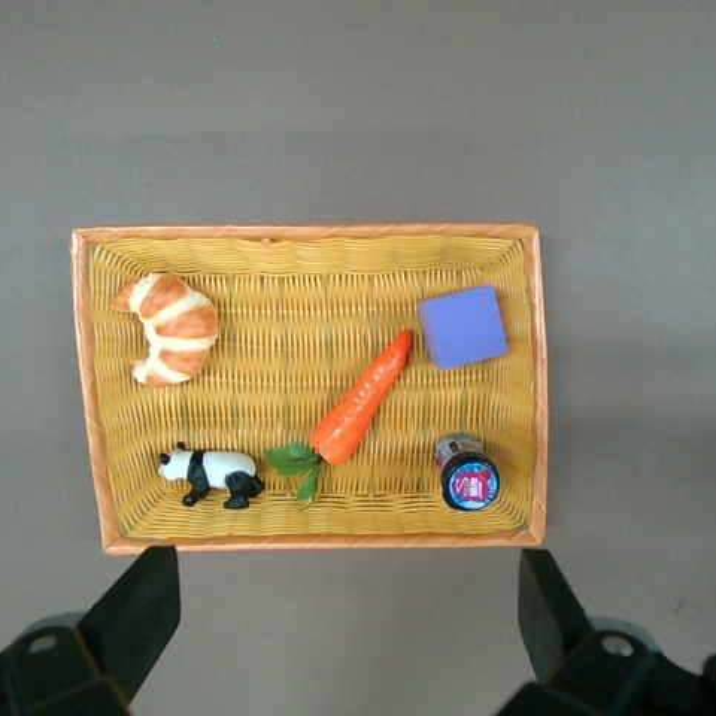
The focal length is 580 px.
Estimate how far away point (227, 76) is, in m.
0.53
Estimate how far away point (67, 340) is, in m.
0.55
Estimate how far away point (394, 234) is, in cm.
48.5
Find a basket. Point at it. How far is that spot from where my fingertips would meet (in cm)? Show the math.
Where the fingertips would meet: at (348, 582), depth ≈ 16.4 cm
Basket: at (312, 299), depth ≈ 54.5 cm
Ahead = object depth - fingertip depth = 54.5 - 16.4 = 38.1 cm
Right of the fingertips ≈ -5.8 cm
Down from the fingertips ≈ -12.4 cm
Straight-line distance = sqrt(ahead^2 + right^2 + down^2) = sqrt(38.1^2 + (-5.8)^2 + (-12.4)^2) = 40.5 cm
